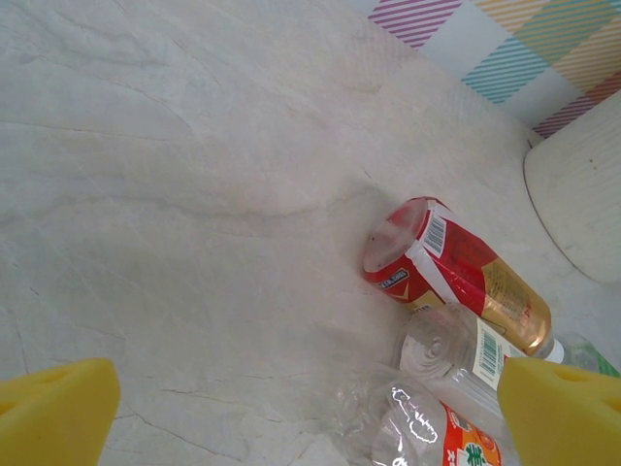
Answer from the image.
the red bottle at (456, 277) lateral offset from the gripper axis = 10 centimetres to the right.
end effector line-up move for the orange-label bottle at (437, 432) = 7 centimetres to the right / 11 centimetres down.
the orange-label bottle at (437, 432) offset from the fingertips along pointing direction = 7 centimetres.
the red bottle at (456, 277) axial distance ahead of gripper = 15 centimetres.
